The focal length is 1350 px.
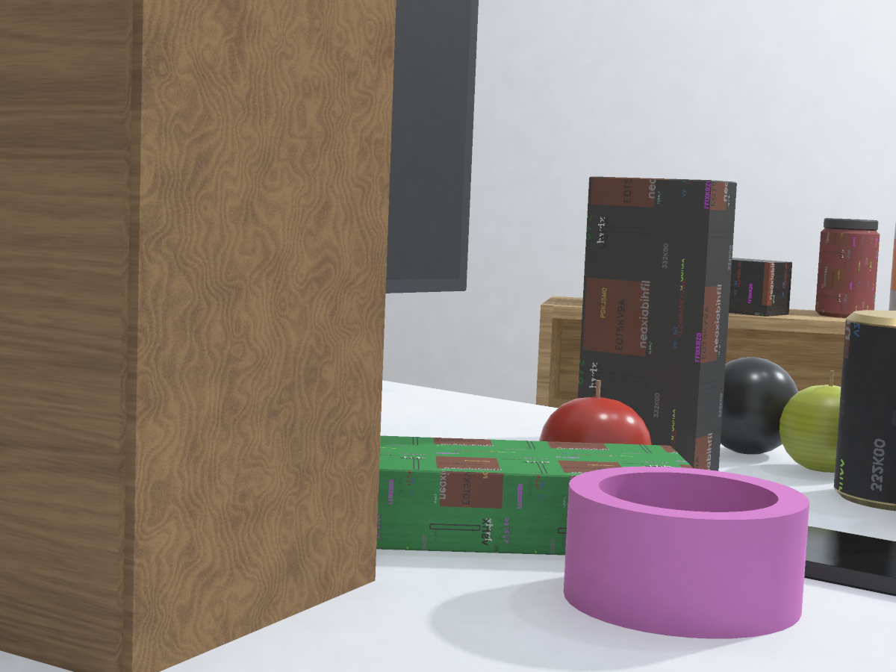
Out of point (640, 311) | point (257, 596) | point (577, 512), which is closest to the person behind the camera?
point (257, 596)

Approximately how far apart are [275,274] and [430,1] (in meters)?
0.609

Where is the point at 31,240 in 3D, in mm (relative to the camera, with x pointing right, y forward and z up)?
(-143, 463, 33)

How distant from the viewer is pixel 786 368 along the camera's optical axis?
6.772 ft

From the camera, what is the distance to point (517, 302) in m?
3.338

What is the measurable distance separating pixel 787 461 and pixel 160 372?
0.558 metres

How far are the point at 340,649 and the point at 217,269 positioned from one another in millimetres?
148

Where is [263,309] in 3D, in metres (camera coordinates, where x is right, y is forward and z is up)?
(-0.069, 0.505, 0.010)

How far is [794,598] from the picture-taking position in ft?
1.807

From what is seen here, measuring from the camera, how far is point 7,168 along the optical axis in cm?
46.6

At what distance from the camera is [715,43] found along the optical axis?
125.86 inches

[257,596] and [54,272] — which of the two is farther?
[257,596]

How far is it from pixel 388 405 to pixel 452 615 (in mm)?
533

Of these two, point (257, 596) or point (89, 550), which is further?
point (257, 596)

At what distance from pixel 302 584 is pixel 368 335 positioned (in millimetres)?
107

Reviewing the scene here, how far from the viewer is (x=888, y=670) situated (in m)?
0.503

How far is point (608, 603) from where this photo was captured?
1.788ft

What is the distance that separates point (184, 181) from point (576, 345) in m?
1.683

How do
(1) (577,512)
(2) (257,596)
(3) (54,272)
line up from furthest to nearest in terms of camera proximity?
(1) (577,512) > (2) (257,596) > (3) (54,272)

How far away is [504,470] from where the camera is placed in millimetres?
648

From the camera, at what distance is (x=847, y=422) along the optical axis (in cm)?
78.8

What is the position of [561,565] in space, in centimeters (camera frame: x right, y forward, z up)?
(5.3, 62.8, -10.7)

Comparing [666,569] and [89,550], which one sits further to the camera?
[666,569]
